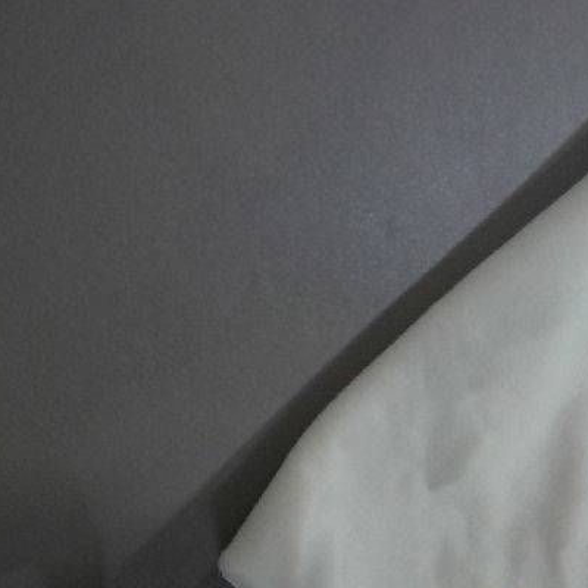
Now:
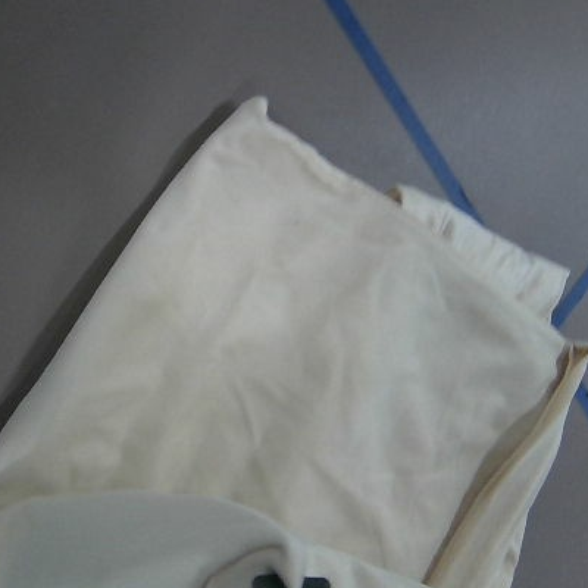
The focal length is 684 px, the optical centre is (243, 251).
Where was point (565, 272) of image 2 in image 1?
out of view
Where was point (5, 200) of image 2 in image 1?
out of view
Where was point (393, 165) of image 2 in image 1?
out of view
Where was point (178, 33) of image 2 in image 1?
out of view
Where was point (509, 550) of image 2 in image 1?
out of view
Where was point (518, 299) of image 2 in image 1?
out of view
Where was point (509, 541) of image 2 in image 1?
out of view
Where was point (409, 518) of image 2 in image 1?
out of view
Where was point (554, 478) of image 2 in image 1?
out of view
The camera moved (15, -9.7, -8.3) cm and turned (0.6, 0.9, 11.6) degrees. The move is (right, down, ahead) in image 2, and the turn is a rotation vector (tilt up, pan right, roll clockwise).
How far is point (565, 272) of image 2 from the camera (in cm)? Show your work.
Same point in image 1: out of view, so can't triangulate
Depth ~ 38.4 cm
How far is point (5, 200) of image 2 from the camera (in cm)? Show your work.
Same point in image 1: out of view, so can't triangulate
Depth ~ 26.4 cm
